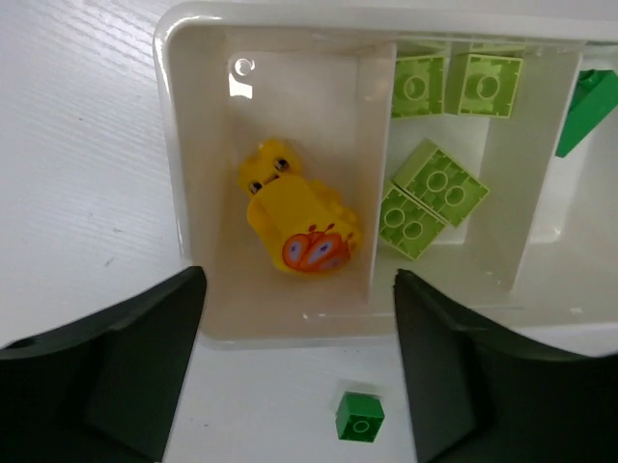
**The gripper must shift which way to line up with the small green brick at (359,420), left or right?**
Right

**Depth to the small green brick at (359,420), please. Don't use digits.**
Thirty-one centimetres

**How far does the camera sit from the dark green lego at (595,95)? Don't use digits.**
Twenty-one centimetres

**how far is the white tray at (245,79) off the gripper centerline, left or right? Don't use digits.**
Left three centimetres

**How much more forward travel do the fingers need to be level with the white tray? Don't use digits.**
Twelve centimetres

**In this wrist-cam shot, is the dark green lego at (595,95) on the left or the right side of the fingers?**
Right

